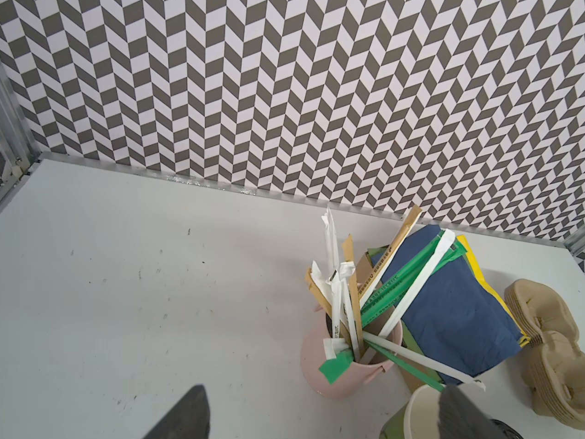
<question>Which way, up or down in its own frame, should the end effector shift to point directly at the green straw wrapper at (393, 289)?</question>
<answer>Down</answer>
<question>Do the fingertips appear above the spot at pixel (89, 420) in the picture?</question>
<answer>Yes</answer>
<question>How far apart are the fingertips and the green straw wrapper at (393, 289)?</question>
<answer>Around 28.6 cm</answer>
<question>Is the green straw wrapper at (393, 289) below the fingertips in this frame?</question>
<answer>No</answer>
